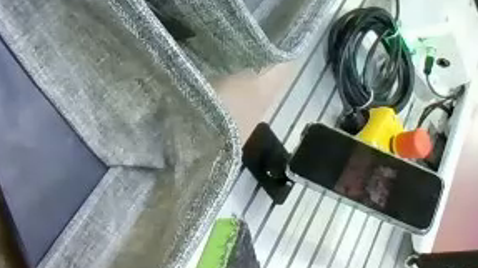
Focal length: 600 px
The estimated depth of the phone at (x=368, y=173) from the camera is 62.0 centimetres.
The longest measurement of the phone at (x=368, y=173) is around 16.3 centimetres.
